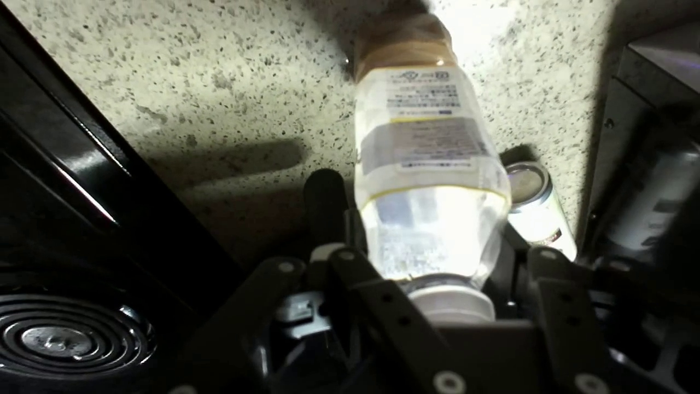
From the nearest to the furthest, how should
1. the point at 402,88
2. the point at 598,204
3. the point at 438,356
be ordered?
the point at 438,356
the point at 402,88
the point at 598,204

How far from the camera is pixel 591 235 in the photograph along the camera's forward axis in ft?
1.40

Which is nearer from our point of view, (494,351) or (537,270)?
(494,351)

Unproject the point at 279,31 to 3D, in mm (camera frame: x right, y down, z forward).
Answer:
(-47, -107, 257)

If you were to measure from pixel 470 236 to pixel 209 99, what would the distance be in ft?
0.71

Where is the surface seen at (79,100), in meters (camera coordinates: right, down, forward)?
(-0.182, -0.065, 0.268)

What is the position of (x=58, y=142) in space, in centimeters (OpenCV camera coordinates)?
(-18.0, -3.4, 24.5)

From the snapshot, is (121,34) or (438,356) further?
(121,34)

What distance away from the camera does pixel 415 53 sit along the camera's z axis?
0.20 metres

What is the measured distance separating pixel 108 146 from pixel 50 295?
5.24 inches

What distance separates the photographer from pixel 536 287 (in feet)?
0.35

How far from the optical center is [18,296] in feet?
1.02

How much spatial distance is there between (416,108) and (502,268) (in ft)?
0.25

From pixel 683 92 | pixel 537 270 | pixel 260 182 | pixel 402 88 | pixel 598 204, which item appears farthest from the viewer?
pixel 598 204

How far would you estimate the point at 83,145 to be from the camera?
0.26 meters

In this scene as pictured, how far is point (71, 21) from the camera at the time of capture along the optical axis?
0.24 m

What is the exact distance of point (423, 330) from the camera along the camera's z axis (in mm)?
86

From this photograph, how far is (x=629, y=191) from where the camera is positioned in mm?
340

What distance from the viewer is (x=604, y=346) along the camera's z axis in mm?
80

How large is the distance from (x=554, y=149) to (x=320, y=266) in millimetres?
305

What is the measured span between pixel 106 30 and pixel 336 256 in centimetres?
22.2

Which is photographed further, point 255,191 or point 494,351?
point 255,191

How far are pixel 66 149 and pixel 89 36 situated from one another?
2.78 inches
